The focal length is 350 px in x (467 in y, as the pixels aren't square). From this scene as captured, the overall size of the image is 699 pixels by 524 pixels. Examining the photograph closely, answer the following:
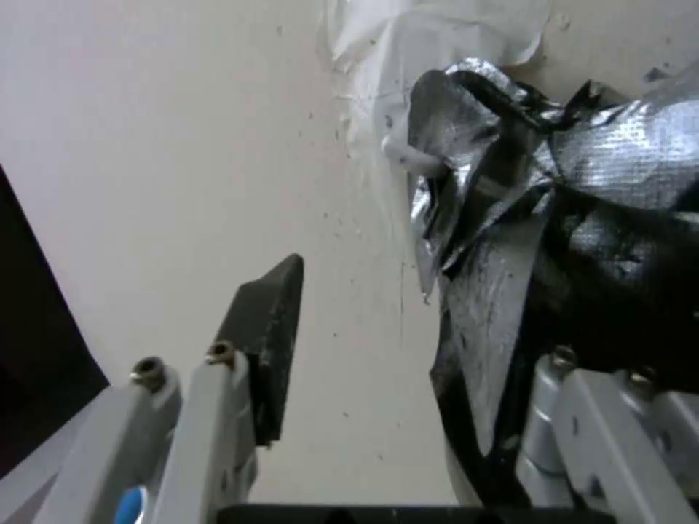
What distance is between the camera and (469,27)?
0.13 m

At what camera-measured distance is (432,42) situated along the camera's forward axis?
0.465 ft

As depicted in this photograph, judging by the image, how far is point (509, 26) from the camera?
12.8 centimetres
